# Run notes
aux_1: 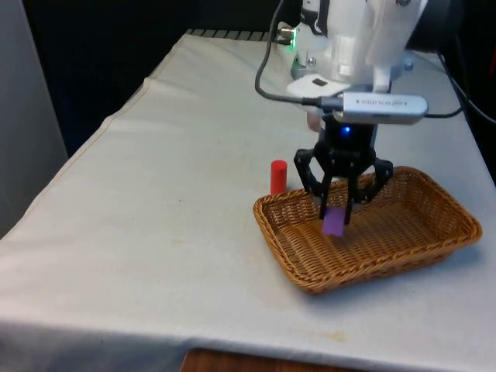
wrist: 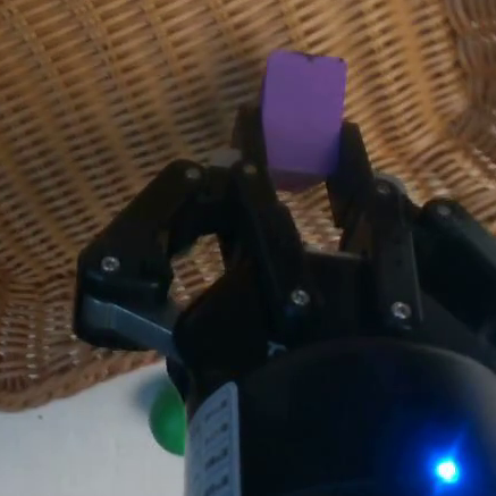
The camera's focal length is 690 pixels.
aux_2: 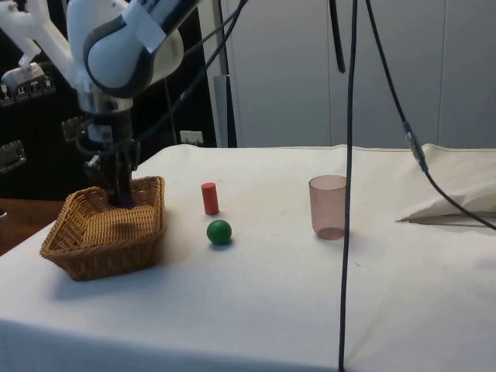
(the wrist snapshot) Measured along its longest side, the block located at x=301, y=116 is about 4.3 cm.
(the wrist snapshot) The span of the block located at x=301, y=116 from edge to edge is 2.5 cm.
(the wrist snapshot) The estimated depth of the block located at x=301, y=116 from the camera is 21.6 cm.
